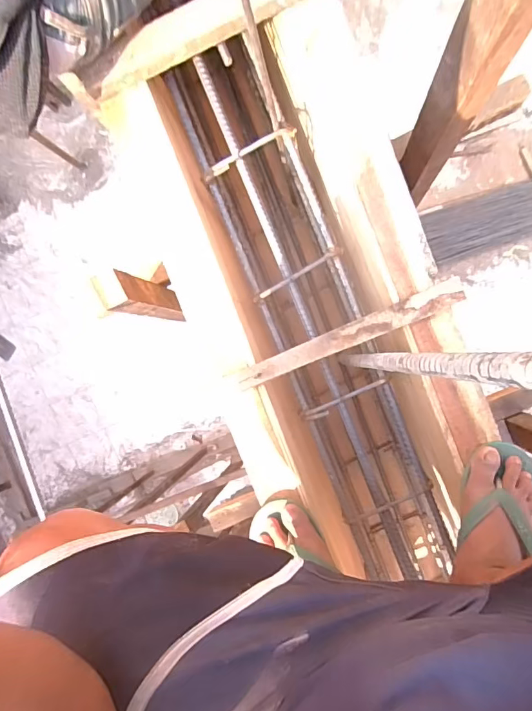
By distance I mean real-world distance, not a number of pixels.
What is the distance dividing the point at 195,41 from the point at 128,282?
39.0 cm

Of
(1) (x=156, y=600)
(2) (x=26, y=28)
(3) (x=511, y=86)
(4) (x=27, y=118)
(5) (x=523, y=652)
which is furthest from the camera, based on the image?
(3) (x=511, y=86)

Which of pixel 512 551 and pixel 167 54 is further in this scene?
pixel 167 54

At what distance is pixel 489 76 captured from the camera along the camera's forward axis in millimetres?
582

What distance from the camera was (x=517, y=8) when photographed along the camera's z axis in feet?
1.505

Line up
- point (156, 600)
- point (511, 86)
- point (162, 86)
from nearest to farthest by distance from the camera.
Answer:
point (156, 600), point (162, 86), point (511, 86)

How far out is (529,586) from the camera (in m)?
0.362

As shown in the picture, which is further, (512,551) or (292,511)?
(292,511)

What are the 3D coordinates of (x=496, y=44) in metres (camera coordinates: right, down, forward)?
(0.254, -0.339, 0.508)

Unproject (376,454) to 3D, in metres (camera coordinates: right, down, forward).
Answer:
(0.245, 0.220, 0.975)

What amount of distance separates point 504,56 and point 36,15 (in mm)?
504

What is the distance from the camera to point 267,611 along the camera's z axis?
0.347 metres

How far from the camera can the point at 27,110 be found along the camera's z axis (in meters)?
0.533

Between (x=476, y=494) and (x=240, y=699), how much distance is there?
383 mm

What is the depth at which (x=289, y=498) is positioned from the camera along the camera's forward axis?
629 millimetres

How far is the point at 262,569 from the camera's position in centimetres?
37.2

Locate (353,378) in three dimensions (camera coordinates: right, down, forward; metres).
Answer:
(0.193, 0.053, 0.982)

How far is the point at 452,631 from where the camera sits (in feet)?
0.919

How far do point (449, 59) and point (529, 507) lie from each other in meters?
0.584

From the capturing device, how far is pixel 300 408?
67.8cm

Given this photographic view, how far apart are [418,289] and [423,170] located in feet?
1.323

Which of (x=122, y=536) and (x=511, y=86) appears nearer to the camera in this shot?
(x=122, y=536)

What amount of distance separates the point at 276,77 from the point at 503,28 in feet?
1.078
